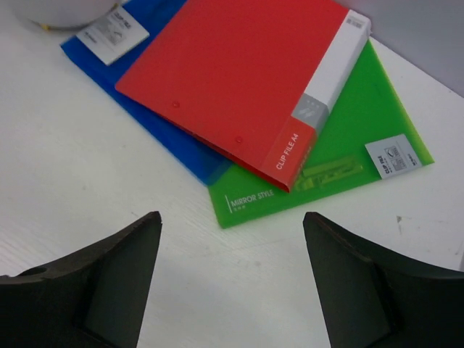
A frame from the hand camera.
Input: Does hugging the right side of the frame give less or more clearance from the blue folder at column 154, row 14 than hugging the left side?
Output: more
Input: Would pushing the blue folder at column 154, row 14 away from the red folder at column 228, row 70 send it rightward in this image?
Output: no
